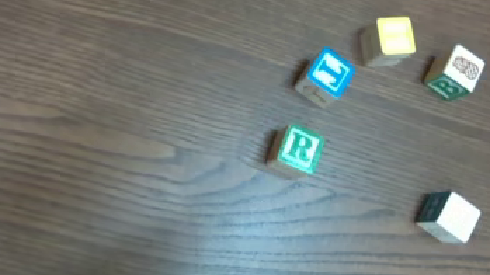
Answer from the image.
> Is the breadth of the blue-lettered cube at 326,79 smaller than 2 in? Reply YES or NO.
YES
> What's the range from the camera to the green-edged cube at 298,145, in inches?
13.1 in
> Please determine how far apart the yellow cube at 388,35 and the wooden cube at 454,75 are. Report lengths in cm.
6.5 cm
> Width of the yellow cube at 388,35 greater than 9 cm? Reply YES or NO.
NO
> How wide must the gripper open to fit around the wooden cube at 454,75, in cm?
4.0 cm
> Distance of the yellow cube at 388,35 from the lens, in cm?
36.0 cm
